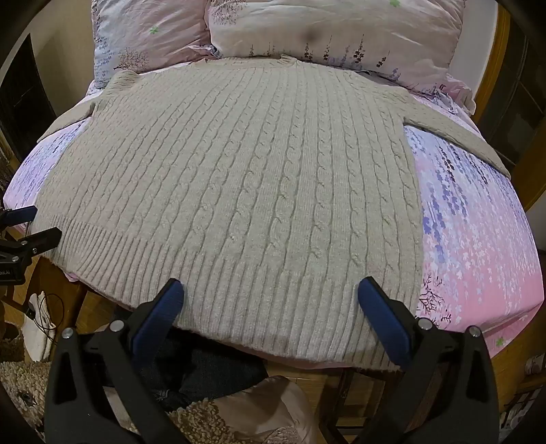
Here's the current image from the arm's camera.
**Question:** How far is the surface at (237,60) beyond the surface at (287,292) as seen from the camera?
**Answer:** 23.1 cm

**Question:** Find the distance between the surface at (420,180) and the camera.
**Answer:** 16.7 cm

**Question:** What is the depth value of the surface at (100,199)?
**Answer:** 13.9 cm

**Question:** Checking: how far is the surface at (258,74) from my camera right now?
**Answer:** 27.7 cm

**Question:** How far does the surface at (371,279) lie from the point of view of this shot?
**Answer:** 10.0 cm

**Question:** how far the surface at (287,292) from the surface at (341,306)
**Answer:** 3.0 cm

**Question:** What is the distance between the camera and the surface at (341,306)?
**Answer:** 10.4 cm

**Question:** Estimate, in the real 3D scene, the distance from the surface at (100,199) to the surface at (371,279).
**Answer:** 21.4 cm

